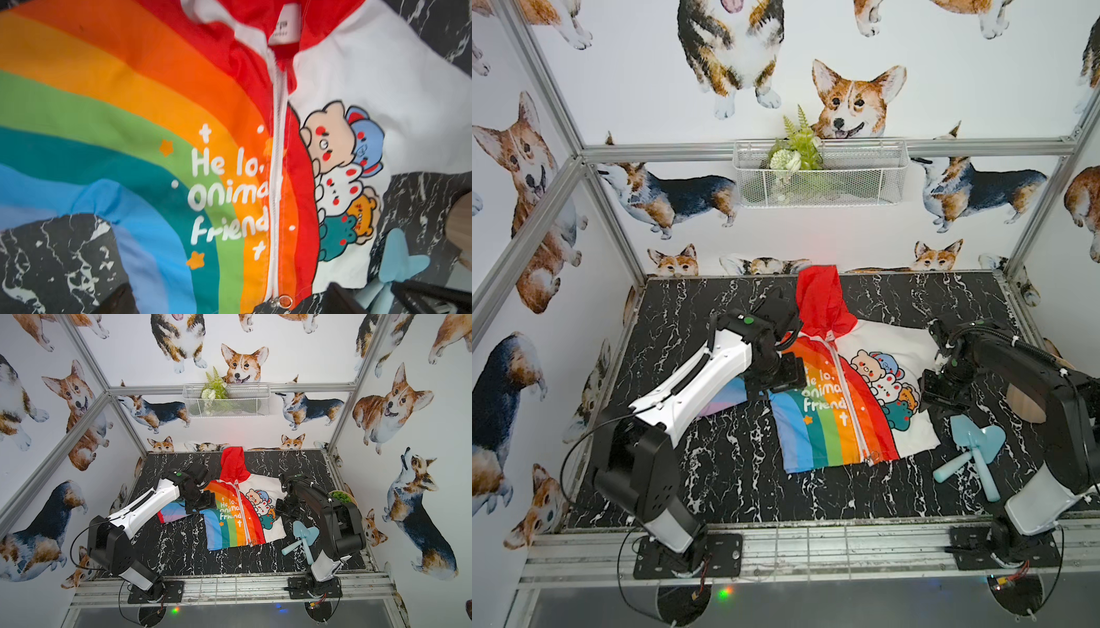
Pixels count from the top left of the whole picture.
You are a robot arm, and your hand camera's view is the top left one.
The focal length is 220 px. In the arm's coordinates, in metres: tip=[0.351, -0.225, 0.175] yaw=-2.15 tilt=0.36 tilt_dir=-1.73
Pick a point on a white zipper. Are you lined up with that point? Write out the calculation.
White zipper: pixel (278, 181)
Where the gripper would land: (183, 175)
Offset right in the image ~ 0.109 m
Offset up in the image ~ -0.019 m
Image right, in the arm's axes = (cos(yaw), sin(yaw)) = (cos(-2.15), sin(-2.15)) = (-0.547, -0.837)
Image up, in the arm's axes = (-sin(yaw), cos(yaw)) = (0.837, -0.547)
Move = offset right * image right + offset up * image up = 0.109 * (-0.547, -0.837) + (-0.019) * (0.837, -0.547) = (-0.076, -0.081) m
New position = tip + move = (0.351, -0.225) + (-0.076, -0.081) = (0.275, -0.306) m
Distance to move = sqrt((-0.076)**2 + (-0.081)**2) = 0.111 m
Lined up (within 0.02 m)? 0.111 >= 0.02, so no
